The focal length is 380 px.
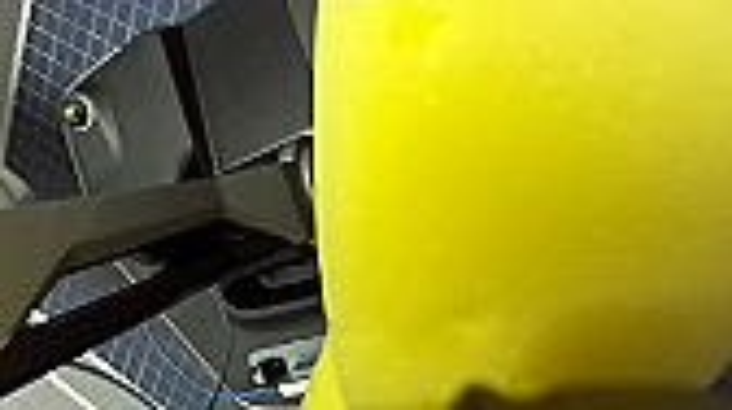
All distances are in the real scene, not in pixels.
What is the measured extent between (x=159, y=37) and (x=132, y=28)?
416 mm

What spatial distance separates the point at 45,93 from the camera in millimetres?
935

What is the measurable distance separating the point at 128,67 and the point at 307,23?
0.893 ft

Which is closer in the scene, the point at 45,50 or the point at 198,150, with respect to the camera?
the point at 198,150

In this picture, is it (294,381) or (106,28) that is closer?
(294,381)

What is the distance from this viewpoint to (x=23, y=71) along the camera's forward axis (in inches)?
36.99

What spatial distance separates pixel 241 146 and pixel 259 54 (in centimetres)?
11.6

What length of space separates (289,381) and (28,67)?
102.6 centimetres

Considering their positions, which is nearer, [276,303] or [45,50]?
[276,303]

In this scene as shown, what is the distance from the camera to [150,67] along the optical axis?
0.50m

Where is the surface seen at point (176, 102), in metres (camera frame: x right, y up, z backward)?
(-0.231, 0.137, -0.490)

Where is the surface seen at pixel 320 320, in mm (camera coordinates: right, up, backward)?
(-42, -133, -452)

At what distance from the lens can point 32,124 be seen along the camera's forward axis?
0.97 m

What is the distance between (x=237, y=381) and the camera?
0.51m

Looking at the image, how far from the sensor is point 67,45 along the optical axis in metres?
0.88

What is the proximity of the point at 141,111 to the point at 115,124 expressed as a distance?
0.175ft

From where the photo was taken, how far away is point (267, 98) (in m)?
0.47

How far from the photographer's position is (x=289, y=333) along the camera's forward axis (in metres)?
0.47

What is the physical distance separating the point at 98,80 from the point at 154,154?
14.7 centimetres

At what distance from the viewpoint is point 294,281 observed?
48.2cm

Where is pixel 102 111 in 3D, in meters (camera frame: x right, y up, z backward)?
(-0.358, 0.138, -0.536)
